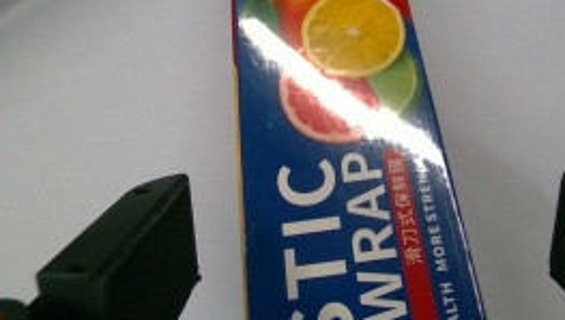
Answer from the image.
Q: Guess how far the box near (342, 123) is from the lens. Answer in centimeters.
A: 11.9 centimeters.
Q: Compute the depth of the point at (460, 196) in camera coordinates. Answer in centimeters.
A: 16.1 centimeters.
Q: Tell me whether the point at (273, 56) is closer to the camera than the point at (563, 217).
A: No.
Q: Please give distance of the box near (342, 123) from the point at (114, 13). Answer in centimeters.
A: 14.9 centimeters.
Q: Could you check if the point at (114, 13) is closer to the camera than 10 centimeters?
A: No.
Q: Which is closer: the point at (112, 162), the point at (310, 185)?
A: The point at (310, 185).
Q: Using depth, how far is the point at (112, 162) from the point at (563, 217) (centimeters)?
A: 15.9 centimeters.
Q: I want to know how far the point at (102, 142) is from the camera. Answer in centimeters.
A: 19.4 centimeters.
